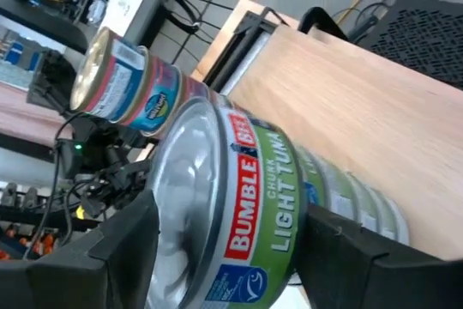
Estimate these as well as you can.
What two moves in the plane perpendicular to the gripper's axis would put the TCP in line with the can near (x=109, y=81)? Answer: left by 8.7 cm, up by 3.1 cm
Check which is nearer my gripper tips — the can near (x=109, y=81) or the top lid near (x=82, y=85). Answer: the can
